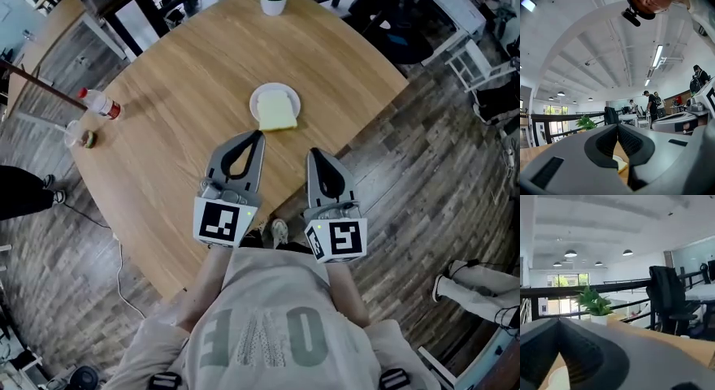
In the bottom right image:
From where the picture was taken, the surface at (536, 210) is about 8.7 ft away.
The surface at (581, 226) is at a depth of 14.4 ft.
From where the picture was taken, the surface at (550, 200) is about 8.0 ft away.
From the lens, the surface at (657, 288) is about 4.5 ft away.
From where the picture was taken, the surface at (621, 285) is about 4.2 ft away.
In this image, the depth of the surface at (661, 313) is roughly 4.2 ft.
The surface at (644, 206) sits 13.6 ft from the camera.
